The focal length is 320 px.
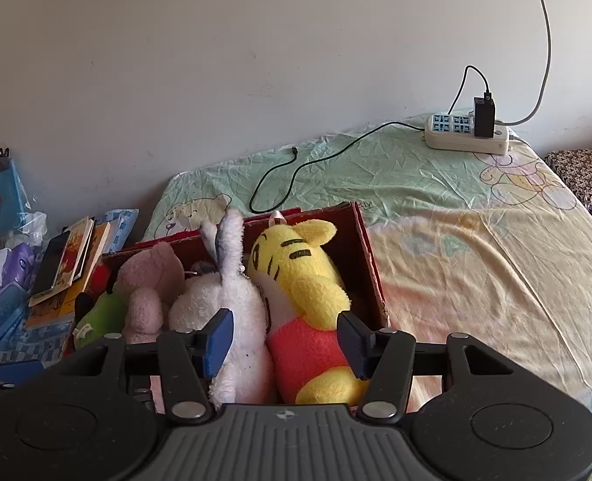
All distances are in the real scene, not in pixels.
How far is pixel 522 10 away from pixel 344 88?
498 millimetres

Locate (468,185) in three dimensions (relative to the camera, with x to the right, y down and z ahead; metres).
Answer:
(0.283, -0.088, 0.475)

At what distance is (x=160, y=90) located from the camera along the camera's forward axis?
0.59 metres

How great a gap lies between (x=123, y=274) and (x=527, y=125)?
3.056 feet

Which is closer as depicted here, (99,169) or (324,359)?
(324,359)

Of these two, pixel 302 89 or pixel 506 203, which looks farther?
pixel 302 89

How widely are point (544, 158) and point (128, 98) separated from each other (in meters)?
1.07

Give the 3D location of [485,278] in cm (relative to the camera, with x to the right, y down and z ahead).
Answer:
(23.3, 4.7, 35.2)

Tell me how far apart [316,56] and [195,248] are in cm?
46.9

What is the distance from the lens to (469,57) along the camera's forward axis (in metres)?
0.56

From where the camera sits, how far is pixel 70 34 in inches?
18.21

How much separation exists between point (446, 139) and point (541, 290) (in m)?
0.34

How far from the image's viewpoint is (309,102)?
2.094ft

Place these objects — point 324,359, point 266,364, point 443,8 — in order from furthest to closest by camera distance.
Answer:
point 443,8 → point 266,364 → point 324,359

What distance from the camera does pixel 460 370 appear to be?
0.222ft

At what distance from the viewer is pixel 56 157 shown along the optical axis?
65.4 cm

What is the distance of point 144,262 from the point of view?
258 mm

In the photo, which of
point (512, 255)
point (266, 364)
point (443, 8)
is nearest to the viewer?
point (266, 364)

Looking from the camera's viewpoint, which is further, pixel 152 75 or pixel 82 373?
pixel 152 75

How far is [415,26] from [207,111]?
1.560 ft

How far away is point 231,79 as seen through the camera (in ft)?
1.95

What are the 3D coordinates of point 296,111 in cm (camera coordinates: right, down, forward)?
(0.1, -27.1, 65.1)

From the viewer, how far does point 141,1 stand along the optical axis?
0.45 meters
